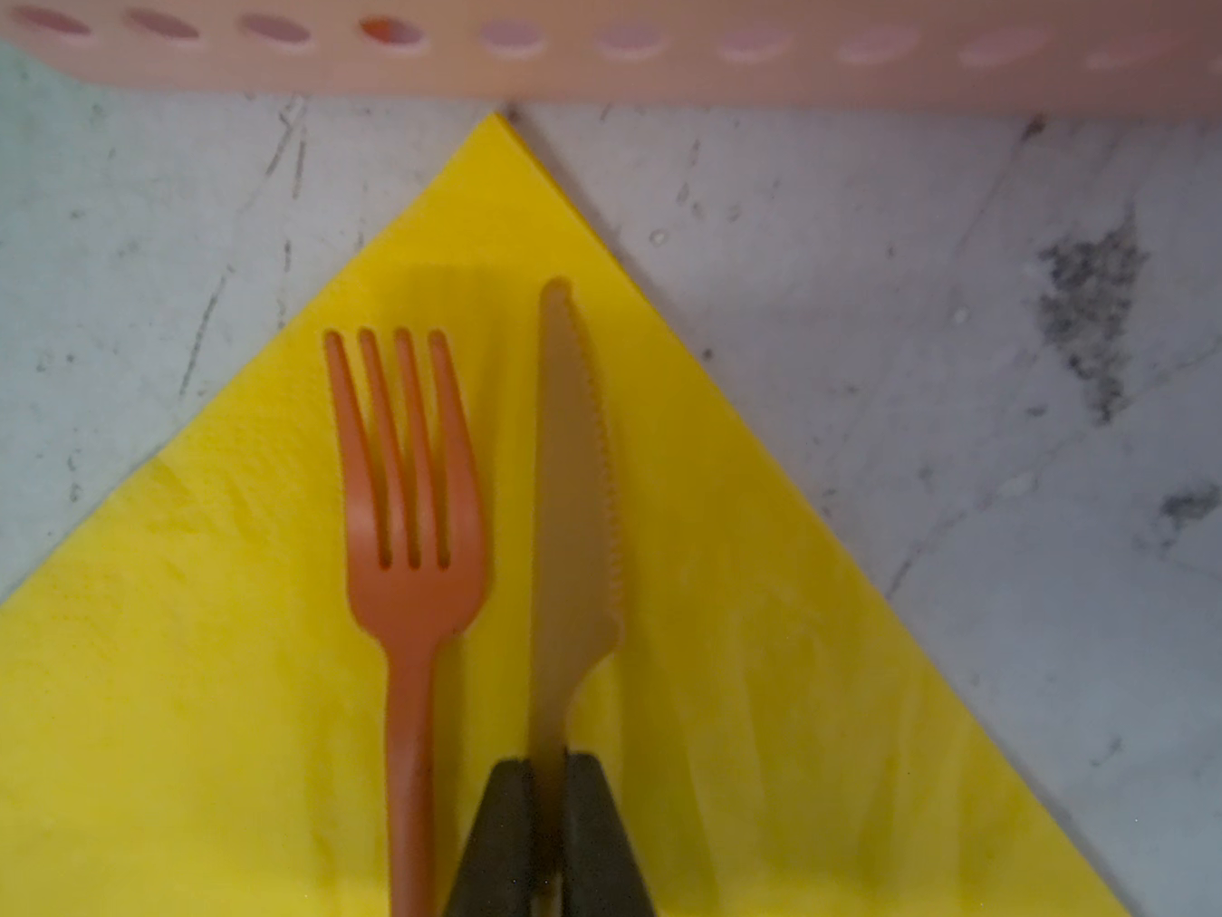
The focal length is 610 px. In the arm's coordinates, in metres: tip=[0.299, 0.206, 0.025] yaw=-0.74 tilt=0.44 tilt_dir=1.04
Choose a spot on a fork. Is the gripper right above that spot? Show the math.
Fork: at (415, 534)
Spot straight below the gripper: (537, 760)
Gap right in the picture: about -0.020 m
Gap up in the picture: about 0.036 m
Picture right, in the arm's axes = (cos(yaw), sin(yaw)) = (cos(-0.74), sin(-0.74)) = (0.738, -0.674)
Picture up, in the arm's axes = (-sin(yaw), cos(yaw)) = (0.674, 0.738)
Move = gap right * picture right + gap up * picture up = -0.020 * (0.738, -0.674) + 0.036 * (0.674, 0.738) = (0.010, 0.040) m
Target = tip + move = (0.299, 0.206) + (0.010, 0.040) = (0.309, 0.246) m
Distance to move = sqrt(0.010^2 + 0.040^2) = 0.041 m
Lined up (within 0.02 m)? 0.041 >= 0.02, so no
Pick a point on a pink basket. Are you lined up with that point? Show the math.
Pink basket: at (1067, 13)
Spot straight below the gripper: (537, 760)
Gap right in the picture: about 0.059 m
Gap up in the picture: about 0.093 m
Picture right, in the arm's axes = (cos(yaw), sin(yaw)) = (cos(-0.74), sin(-0.74)) = (0.738, -0.674)
Picture up, in the arm's axes = (-sin(yaw), cos(yaw)) = (0.674, 0.738)
Move = gap right * picture right + gap up * picture up = 0.059 * (0.738, -0.674) + 0.093 * (0.674, 0.738) = (0.106, 0.029) m
Target = tip + move = (0.299, 0.206) + (0.106, 0.029) = (0.405, 0.235) m
Distance to move = sqrt(0.106^2 + 0.029^2) = 0.110 m
Lined up (within 0.02 m)? 0.110 >= 0.02, so no
